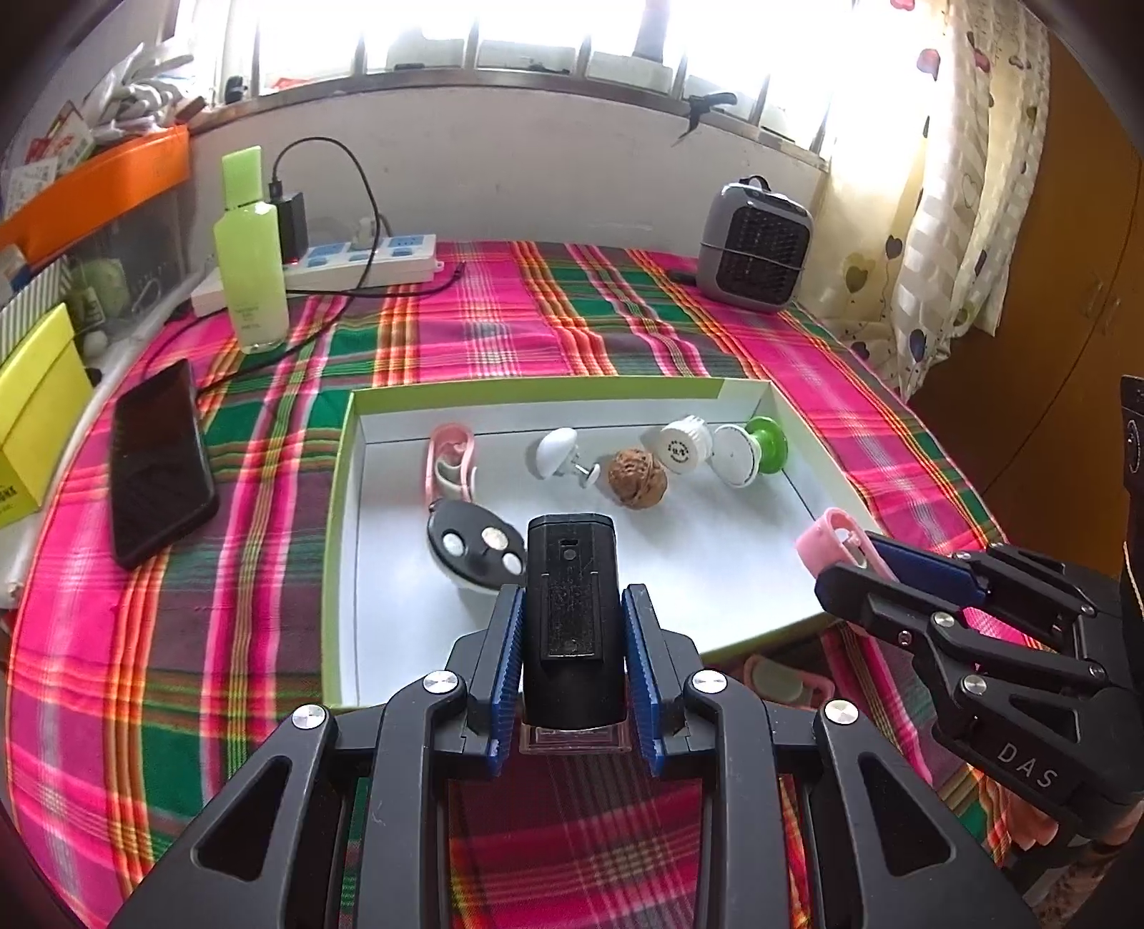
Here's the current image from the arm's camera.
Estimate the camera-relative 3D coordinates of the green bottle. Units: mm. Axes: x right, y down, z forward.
(-219, -151, 214)
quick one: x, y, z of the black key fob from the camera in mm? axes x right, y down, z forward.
(-35, 23, 161)
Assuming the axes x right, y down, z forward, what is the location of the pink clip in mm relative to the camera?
(-55, -12, 195)
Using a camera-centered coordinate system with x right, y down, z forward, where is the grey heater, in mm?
(185, -240, 369)
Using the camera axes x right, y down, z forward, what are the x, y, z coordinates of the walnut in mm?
(30, -4, 197)
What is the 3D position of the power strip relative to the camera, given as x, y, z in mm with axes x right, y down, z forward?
(-195, -208, 328)
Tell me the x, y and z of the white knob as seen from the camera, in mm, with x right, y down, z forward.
(-4, -14, 201)
